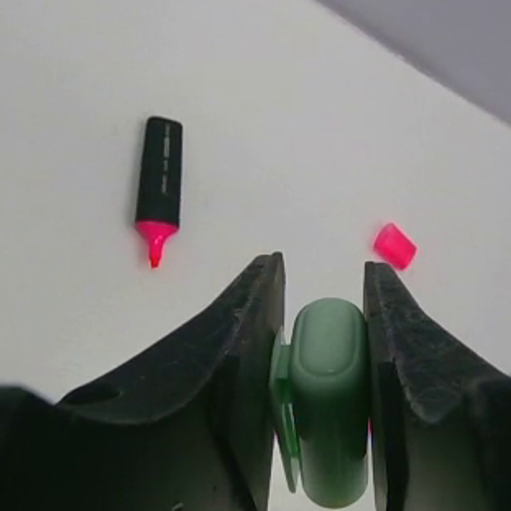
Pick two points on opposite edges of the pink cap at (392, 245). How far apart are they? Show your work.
True span ≈ 3.3 cm
Edges: (379, 233), (410, 261)
Span in the image = √((410 − 379)² + (261 − 233)²) = 42 px
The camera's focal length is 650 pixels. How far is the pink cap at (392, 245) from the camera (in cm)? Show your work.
Depth = focal length × true span / span in the image = 650 × 3.3 / 42 = 51.1 cm
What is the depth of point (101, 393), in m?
0.075
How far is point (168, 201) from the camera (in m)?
0.400
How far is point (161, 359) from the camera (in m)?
0.088
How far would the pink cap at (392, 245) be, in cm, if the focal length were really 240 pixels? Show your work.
Depth = focal length × true span / span in the image = 240 × 3.3 / 42 = 18.9 cm
